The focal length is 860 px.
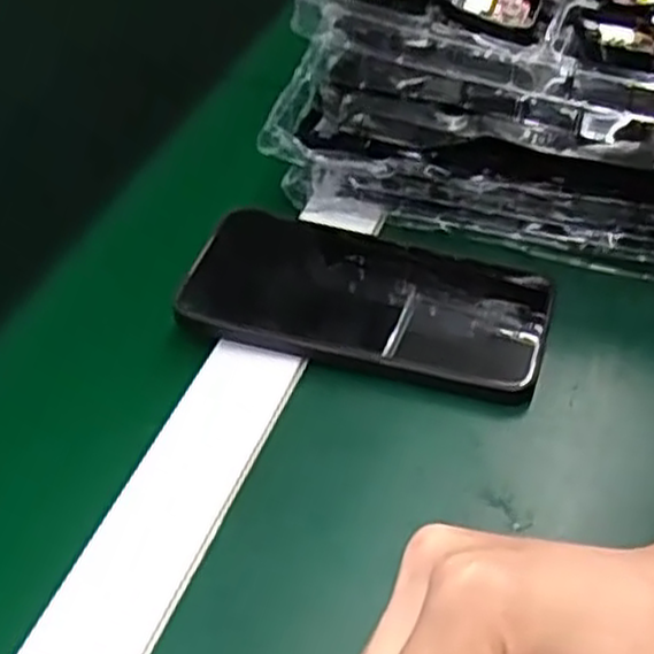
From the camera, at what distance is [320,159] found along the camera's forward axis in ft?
1.436

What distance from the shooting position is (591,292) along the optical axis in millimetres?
414

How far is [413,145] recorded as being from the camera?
16.25 inches

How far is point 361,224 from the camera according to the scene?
0.458 m

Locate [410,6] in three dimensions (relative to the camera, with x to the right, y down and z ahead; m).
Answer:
(0.038, -0.138, 0.398)

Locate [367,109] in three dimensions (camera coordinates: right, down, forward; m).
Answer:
(0.020, -0.099, 0.420)

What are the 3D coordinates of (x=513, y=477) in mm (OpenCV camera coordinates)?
(74, 60, 331)

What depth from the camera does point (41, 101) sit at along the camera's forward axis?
2.347 feet

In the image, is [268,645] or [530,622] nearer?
[530,622]

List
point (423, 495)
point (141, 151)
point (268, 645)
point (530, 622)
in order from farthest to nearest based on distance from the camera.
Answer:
point (141, 151) > point (423, 495) > point (268, 645) > point (530, 622)

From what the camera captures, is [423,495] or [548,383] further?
[548,383]

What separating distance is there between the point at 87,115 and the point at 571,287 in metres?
0.443

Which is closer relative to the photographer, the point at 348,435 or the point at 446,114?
the point at 348,435

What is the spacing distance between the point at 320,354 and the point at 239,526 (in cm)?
8.7

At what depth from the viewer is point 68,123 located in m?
0.723

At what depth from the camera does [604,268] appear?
1.359 feet

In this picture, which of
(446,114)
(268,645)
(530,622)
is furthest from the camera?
(446,114)

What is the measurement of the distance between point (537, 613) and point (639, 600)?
3.3cm

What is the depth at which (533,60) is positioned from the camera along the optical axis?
0.386 meters

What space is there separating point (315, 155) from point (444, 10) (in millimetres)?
90

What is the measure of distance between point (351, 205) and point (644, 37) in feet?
0.519

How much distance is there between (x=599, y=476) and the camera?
33.2 centimetres

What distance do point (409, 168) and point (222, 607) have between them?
8.87 inches
